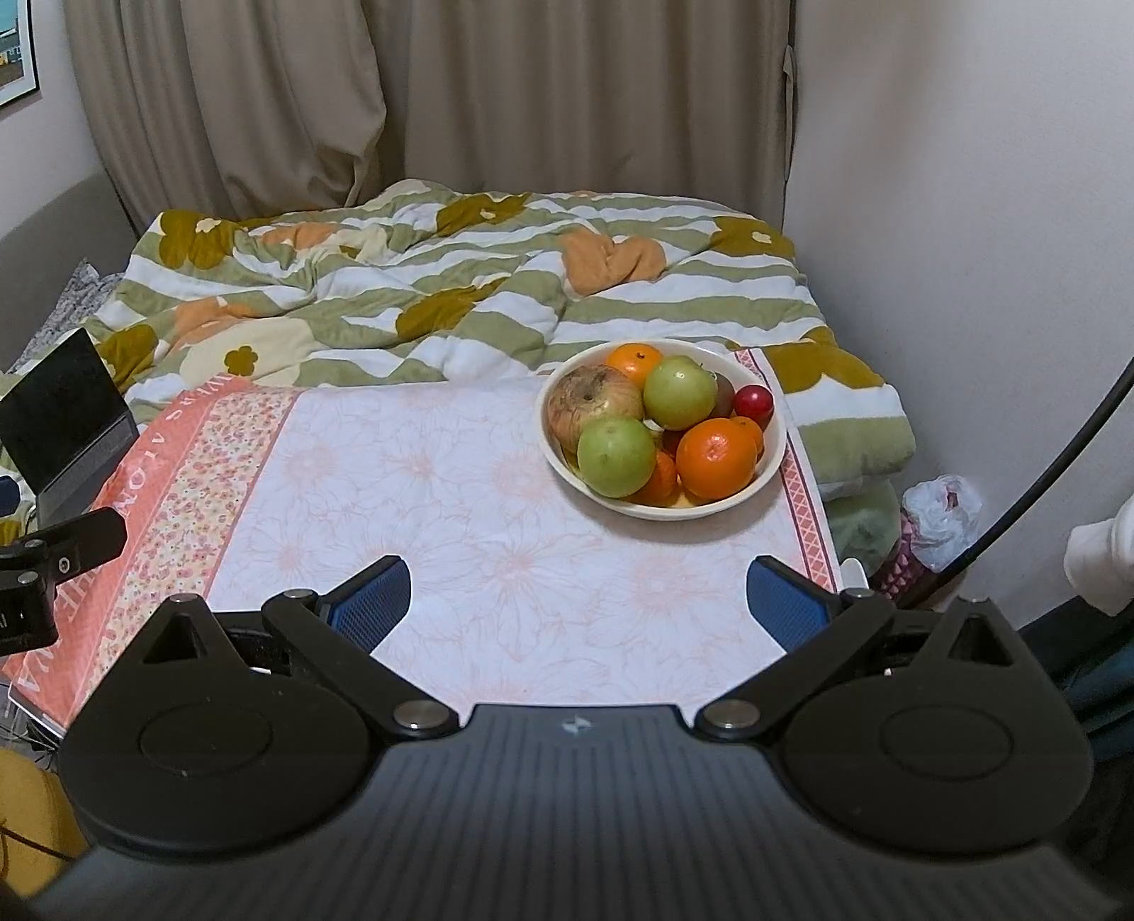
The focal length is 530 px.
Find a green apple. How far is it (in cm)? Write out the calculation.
Pixel: (679, 394)
Endpoints: (657, 422), (702, 367)
Size in pixels = sqrt((702 - 657)^2 + (422 - 367)^2) = 71 px
Physical size ≈ 5.1 cm
Distance = focal length * physical size / size in pixels = 530 * 5.1 / 71 = 38.1 cm
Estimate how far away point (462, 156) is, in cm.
135.9
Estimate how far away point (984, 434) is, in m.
0.631
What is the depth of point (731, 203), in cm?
144.7
